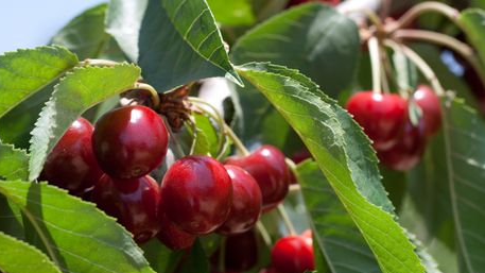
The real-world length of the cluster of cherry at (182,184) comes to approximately seventy millimetres.
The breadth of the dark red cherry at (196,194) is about twenty-three millimetres.
